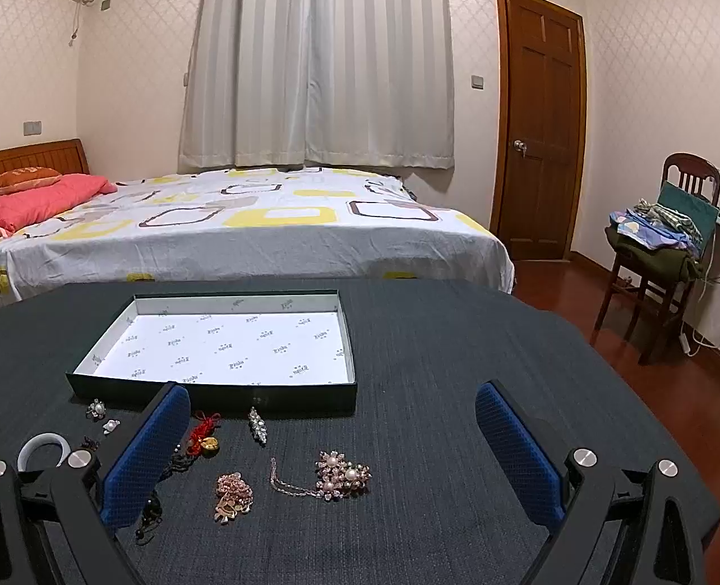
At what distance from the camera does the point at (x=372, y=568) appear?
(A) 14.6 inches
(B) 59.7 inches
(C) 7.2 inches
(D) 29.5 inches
C
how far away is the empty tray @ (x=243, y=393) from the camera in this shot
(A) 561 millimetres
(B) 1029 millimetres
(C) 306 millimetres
C
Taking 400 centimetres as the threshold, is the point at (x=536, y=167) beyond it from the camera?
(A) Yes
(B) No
B
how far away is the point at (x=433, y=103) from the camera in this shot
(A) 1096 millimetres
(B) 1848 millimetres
B
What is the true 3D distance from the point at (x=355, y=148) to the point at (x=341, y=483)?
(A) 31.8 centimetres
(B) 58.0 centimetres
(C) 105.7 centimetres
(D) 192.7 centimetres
D
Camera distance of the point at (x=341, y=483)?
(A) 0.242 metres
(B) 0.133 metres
A
